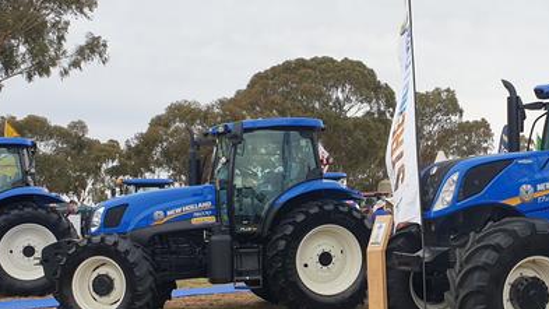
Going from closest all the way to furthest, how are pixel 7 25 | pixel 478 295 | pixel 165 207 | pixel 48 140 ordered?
1. pixel 478 295
2. pixel 165 207
3. pixel 7 25
4. pixel 48 140

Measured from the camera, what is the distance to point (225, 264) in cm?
945

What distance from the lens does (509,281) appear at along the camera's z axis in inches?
238

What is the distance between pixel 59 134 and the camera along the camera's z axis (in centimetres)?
5018

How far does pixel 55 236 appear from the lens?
1293 centimetres

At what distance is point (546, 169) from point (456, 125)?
37185 mm

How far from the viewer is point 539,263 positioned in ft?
20.2

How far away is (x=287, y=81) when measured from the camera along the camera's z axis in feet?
126

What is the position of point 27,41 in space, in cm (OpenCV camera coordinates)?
(-870, -398, 2975)

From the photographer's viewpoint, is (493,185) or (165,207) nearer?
(493,185)

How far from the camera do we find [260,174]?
9.90 m

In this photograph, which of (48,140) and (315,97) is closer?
(315,97)

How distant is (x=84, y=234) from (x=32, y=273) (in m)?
3.11

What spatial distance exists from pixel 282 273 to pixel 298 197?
0.93 m

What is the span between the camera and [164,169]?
40886 mm

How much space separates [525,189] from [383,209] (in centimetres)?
176

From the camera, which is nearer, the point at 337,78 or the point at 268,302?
the point at 268,302

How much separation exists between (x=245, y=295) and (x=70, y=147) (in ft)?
130

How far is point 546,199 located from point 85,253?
4855 mm

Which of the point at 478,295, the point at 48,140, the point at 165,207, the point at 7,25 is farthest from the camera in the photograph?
the point at 48,140

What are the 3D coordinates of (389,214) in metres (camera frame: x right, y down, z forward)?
(1.02, 0.53, 7.42)

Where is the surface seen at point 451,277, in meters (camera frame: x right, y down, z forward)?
(1.30, 0.90, 6.10)

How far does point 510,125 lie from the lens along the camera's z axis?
795cm
